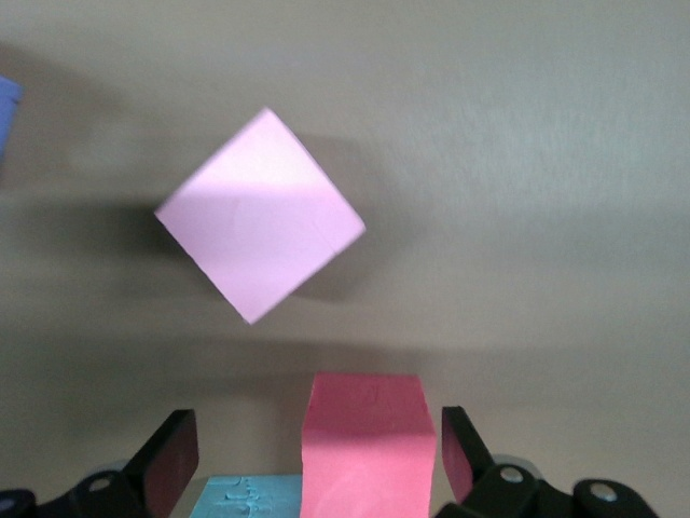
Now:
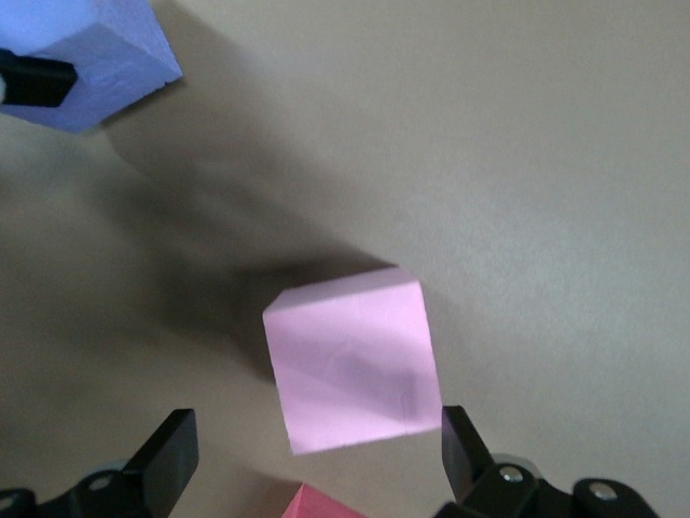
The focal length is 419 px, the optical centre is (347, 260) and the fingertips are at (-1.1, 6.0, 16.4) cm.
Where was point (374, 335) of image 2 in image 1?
[259, 180]
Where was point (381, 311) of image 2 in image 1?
[252, 155]
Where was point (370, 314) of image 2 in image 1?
[244, 163]
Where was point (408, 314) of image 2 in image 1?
[277, 146]
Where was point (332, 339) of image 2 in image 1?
[225, 201]
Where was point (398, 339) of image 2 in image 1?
[282, 173]
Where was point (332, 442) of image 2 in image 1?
[277, 295]
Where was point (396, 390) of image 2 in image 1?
[306, 220]
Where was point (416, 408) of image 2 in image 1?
[333, 226]
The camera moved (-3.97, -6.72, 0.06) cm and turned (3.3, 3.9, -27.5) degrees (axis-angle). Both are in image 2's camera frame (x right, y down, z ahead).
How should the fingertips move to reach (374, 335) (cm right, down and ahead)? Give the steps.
In image 1: (259, 180)
Lens distortion: small
With the camera's turn undone = (259, 180) rotated by (-3.3, -3.9, 27.5) degrees = (273, 165)
Parallax in y = 165 - 335 = -170 px
Pixels from centre = 165 - 260 = -95 px
Depth = (focal length * move down - pixels from centre * move ahead) / parallax = (419 * (-6.72) - (-95) * 0.06) / (-170) = (-2815.68 - (-5.7)) / (-170) = -2809.98 / (-170) = 16.5 cm
Right of the camera = (x - centre x) * depth / focal length = (374 - 347) * 16.5 / 419 = 1.1 cm
Down from the camera = (y - centre y) * depth / focal length = (335 - 260) * 16.5 / 419 = 3.0 cm
From the fingertips = (right, down, depth) - fingertips = (1.1, 3.0, 16.5) - (-1.1, 6.0, 16.4) = (2.2, -3.0, 0.1) cm
Between the fingers? no
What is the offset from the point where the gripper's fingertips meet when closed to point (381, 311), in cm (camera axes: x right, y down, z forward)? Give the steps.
In image 1: (252, 155)
Lens distortion: small
With the camera's turn undone = (252, 155) rotated by (-3.3, -3.9, 27.5) degrees = (278, 140)
Parallax in y = 140 - 311 = -171 px
Pixels from centre = 140 - 260 = -120 px
Depth = (focal length * move down - pixels from centre * move ahead) / parallax = (419 * (-6.72) - (-120) * 0.06) / (-171) = (-2815.68 - (-7.2)) / (-171) = -2808.48 / (-171) = 16.4 cm
Right of the camera = (x - centre x) * depth / focal length = (381 - 347) * 16.4 / 419 = 1.3 cm
Down from the camera = (y - centre y) * depth / focal length = (311 - 260) * 16.4 / 419 = 2.0 cm
From the fingertips = (right, down, depth) - fingertips = (1.3, 2.0, 16.4) - (-1.1, 6.0, 16.4) = (2.4, -4.0, 0.0) cm
Between the fingers? no
